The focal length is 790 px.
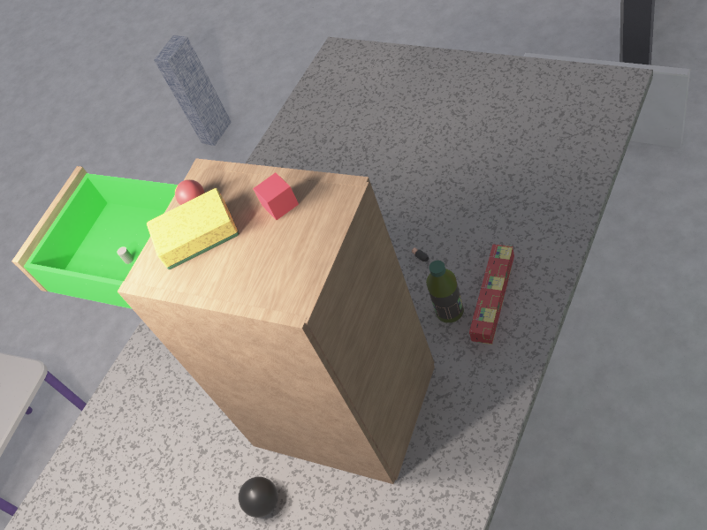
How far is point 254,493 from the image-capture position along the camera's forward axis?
55.12 inches

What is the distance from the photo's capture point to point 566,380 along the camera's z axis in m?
2.453

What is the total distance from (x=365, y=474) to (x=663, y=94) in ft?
6.239

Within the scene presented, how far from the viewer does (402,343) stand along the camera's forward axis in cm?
134.1

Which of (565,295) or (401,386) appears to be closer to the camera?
(401,386)

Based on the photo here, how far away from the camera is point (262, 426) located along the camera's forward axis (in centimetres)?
140.2

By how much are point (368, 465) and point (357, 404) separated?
236 mm

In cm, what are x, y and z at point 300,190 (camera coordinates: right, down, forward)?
(-7.7, -10.8, 113.4)

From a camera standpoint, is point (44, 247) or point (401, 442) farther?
point (401, 442)

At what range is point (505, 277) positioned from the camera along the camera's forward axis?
1.583 m

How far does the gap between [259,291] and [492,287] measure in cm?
65.8

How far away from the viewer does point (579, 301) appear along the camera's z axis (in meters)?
2.603

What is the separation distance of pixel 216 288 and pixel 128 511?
0.685 meters

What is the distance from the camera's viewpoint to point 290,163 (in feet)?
6.474

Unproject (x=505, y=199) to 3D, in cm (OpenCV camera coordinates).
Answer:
(33.4, -14.5, 173.5)

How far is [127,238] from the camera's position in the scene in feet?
4.322
